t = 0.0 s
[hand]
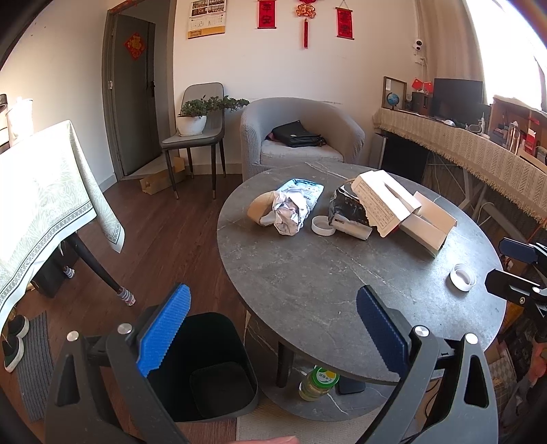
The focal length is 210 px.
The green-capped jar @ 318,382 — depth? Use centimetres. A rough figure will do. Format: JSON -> {"value_cm": 28}
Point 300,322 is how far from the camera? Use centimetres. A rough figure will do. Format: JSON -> {"value_cm": 15}
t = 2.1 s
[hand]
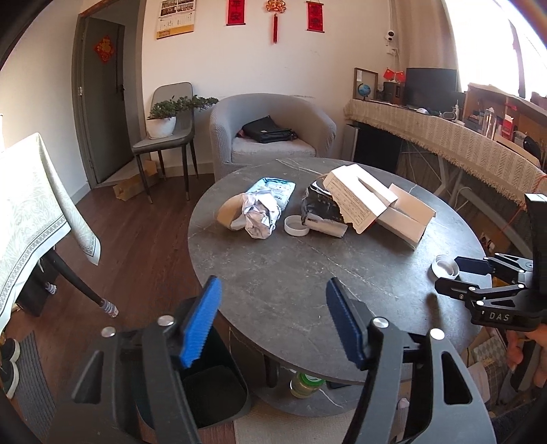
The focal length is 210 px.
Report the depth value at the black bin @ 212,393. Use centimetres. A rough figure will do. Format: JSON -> {"value_cm": 44}
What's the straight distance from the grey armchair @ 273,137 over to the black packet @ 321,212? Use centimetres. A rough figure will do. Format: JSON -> {"value_cm": 112}
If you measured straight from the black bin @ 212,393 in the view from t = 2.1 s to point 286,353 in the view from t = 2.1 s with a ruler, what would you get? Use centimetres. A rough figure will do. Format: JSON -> {"value_cm": 53}
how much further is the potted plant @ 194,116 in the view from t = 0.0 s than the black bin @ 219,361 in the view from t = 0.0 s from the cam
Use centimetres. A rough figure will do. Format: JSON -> {"value_cm": 66}
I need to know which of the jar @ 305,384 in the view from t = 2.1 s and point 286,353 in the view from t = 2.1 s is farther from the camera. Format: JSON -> {"value": "jar @ 305,384 in the view from t = 2.1 s"}
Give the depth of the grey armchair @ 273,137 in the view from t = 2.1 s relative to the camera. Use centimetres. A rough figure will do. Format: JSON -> {"value_cm": 122}
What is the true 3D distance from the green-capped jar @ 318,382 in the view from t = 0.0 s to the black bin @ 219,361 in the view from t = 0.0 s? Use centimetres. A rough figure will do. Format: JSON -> {"value_cm": 37}
